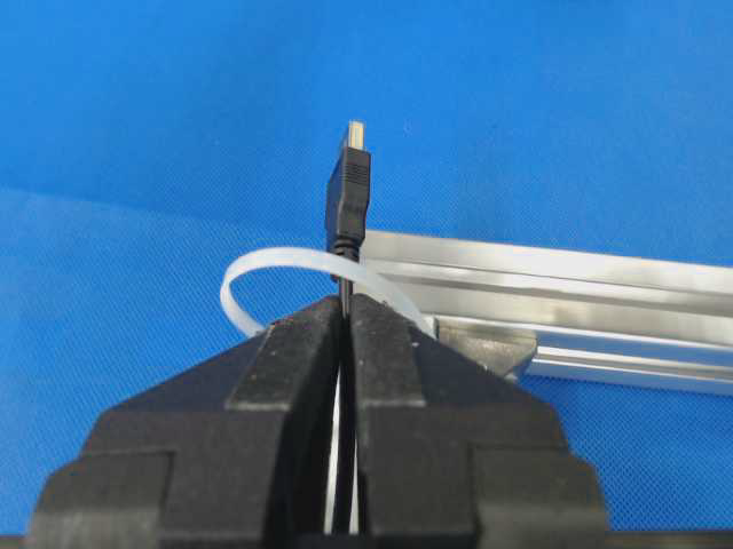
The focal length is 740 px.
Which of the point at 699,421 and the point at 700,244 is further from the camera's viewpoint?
the point at 700,244

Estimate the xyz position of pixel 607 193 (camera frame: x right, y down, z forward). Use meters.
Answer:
(0.086, -0.032, 0.261)

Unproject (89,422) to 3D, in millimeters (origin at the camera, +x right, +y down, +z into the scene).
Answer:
(-77, 39, 212)

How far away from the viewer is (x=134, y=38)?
0.30 m

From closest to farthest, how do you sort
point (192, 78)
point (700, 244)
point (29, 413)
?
1. point (29, 413)
2. point (700, 244)
3. point (192, 78)

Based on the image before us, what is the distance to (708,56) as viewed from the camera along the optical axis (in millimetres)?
301

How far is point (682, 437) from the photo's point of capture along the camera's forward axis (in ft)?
0.69

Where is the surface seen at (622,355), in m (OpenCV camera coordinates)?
(0.072, 0.019, 0.205)

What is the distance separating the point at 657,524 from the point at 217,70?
0.22m

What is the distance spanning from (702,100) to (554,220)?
0.09 meters

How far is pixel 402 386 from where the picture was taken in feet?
0.30

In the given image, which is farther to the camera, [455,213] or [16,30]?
[16,30]

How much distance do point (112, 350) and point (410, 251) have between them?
0.10m

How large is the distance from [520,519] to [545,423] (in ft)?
0.05

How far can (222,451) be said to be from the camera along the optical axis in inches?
2.93

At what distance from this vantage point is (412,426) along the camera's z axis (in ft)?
0.26

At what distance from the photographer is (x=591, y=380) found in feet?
0.71

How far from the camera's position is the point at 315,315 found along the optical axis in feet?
0.44

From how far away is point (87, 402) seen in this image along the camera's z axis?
0.709ft

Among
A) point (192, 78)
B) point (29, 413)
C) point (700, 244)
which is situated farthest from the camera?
point (192, 78)

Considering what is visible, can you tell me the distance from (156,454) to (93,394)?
156 mm

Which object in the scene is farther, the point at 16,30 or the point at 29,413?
the point at 16,30

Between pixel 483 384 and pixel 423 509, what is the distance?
0.03 metres
